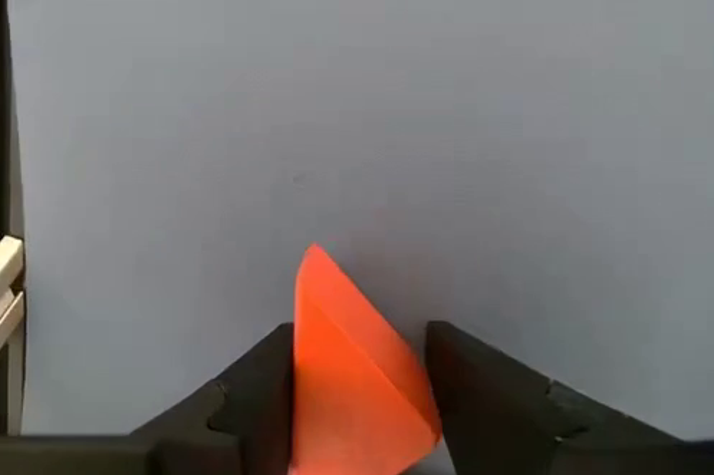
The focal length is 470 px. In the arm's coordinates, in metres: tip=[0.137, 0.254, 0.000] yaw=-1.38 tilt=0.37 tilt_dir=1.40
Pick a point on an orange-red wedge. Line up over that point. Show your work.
Orange-red wedge: pixel (346, 388)
Spot straight below the gripper: (364, 340)
Gap right in the picture ~ 0.003 m
Gap up in the picture ~ 0.000 m
Picture right, in the arm's axes = (cos(yaw), sin(yaw)) = (cos(-1.38), sin(-1.38)) = (0.190, -0.982)
Picture up, in the arm's axes = (-sin(yaw), cos(yaw)) = (0.982, 0.190)
Move = gap right * picture right + gap up * picture up = 0.003 * (0.190, -0.982) + 0.000 * (0.982, 0.190) = (0.001, -0.003) m
New position = tip + move = (0.137, 0.254) + (0.001, -0.003) = (0.138, 0.251) m
Length of the move = sqrt(0.001**2 + (-0.003)**2) = 0.003 m
Lined up to begin with (within 0.02 m)? 0.003 < 0.02, so yes
